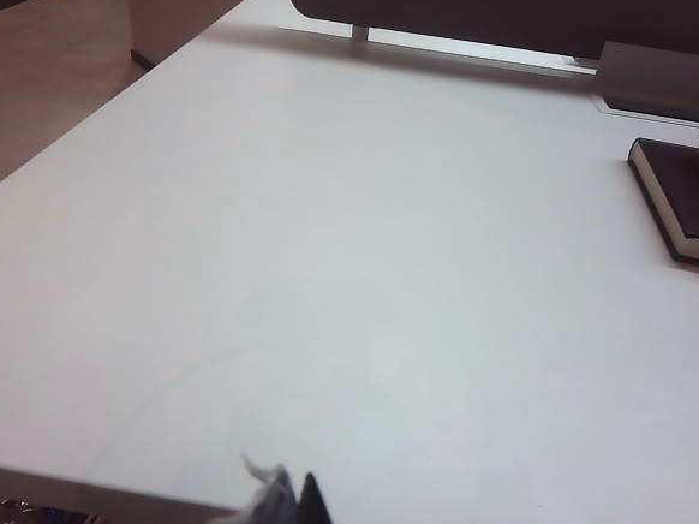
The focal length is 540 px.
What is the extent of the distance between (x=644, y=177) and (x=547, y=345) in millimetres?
258

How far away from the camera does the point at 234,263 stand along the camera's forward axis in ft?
1.116

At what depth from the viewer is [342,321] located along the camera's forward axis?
1.011 ft

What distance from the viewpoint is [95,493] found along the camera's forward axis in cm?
21.7

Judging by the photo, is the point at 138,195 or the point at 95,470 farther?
the point at 138,195

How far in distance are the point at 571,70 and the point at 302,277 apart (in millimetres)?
614

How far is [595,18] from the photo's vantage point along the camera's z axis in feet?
2.324

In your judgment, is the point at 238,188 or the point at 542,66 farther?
the point at 542,66

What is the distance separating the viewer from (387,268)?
1.161 feet

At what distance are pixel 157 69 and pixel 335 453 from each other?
0.513 m

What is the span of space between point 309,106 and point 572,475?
0.435m

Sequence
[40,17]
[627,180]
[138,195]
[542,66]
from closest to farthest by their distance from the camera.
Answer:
[138,195] < [627,180] < [542,66] < [40,17]

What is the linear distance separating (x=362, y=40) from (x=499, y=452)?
673 mm

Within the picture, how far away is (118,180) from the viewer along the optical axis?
406mm

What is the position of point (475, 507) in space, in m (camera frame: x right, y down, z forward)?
(0.052, 0.102, 0.225)

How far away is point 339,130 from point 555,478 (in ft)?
1.227

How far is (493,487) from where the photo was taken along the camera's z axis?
233mm

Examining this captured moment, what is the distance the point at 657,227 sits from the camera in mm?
435

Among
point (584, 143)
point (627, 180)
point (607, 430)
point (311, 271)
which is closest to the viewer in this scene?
point (607, 430)

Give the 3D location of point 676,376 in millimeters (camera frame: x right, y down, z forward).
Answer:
(180, 63, 301)

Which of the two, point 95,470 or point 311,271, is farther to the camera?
point 311,271

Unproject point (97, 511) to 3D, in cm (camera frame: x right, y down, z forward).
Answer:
(-10.2, 10.2, 22.0)

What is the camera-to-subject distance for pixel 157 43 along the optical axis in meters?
2.391
